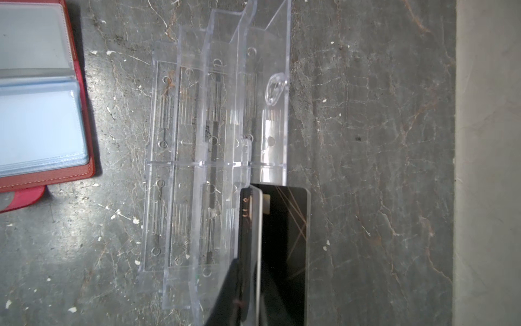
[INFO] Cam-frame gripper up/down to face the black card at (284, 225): Up
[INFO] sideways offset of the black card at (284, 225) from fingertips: 2 cm right
